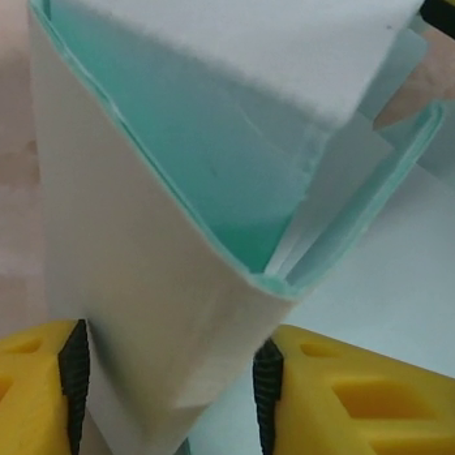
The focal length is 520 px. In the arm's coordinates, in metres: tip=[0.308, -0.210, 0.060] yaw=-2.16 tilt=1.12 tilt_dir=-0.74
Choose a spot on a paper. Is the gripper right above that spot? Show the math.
Paper: at (206, 55)
Going straight down, the gripper lands at: (171, 347)
Gap right in the picture: about -0.013 m (measured parallel to the ground, though from here the point appears right of the landing spot)
Gap up in the picture: about 0.014 m
Picture right, in the arm's axes = (cos(yaw), sin(yaw)) = (cos(-2.16), sin(-2.16)) = (-0.556, -0.831)
Picture up, in the arm's axes = (-sin(yaw), cos(yaw)) = (0.831, -0.556)
Move = gap right * picture right + gap up * picture up = -0.013 * (-0.556, -0.831) + 0.014 * (0.831, -0.556) = (0.019, 0.003) m
New position = tip + move = (0.308, -0.210) + (0.019, 0.003) = (0.327, -0.207) m
Distance to move = sqrt(0.019^2 + 0.003^2) = 0.019 m
Lined up (within 0.02 m)? 0.019 < 0.02, so yes
